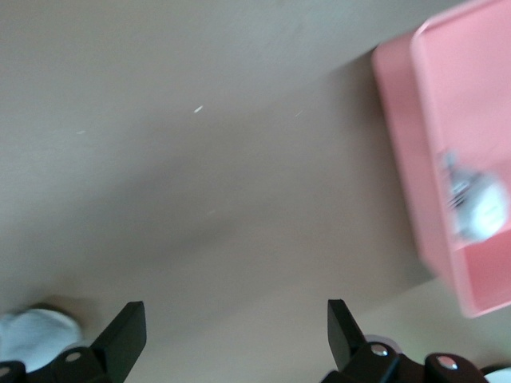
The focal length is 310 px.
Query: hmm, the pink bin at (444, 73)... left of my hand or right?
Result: Right, that's it.
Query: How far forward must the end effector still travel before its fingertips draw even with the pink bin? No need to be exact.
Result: I'd say 21cm.
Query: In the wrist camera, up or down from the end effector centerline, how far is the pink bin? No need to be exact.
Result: Estimate: 17cm up.
